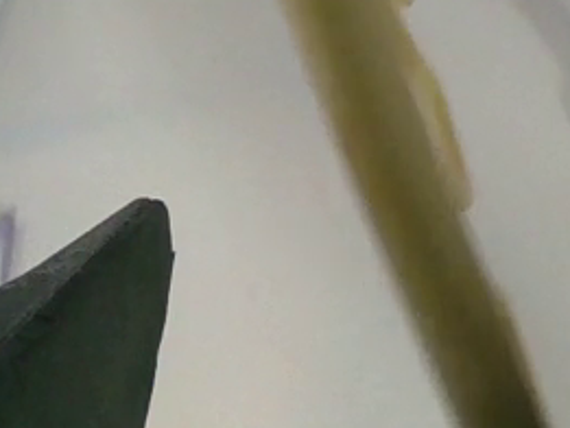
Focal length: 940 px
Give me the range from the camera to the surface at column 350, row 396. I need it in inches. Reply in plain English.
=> The depth of the surface at column 350, row 396 is 21.3 inches.
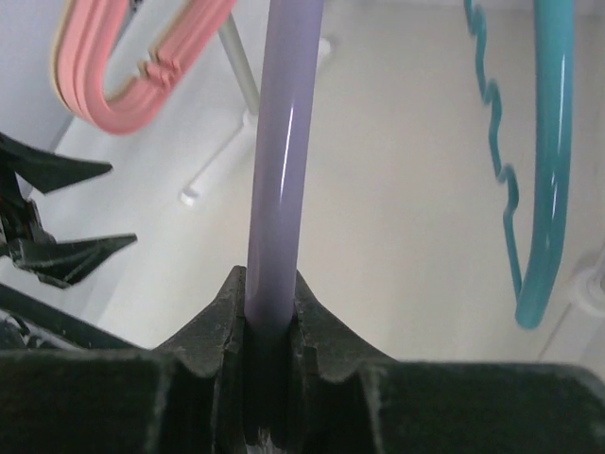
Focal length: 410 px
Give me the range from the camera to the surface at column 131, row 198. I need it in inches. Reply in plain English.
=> The depth of the surface at column 131, row 198 is 27.2 inches.
